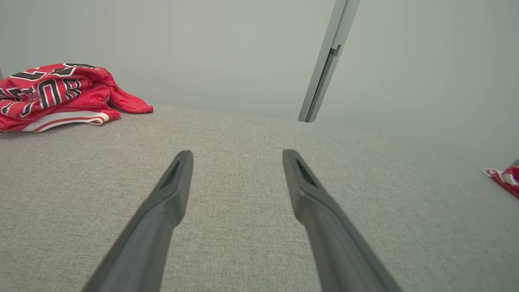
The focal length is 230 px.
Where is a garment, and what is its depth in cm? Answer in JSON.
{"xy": [56, 94], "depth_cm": 28.5}
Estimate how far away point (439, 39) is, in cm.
65.5
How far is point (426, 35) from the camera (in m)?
0.650
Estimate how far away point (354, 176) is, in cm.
30.9
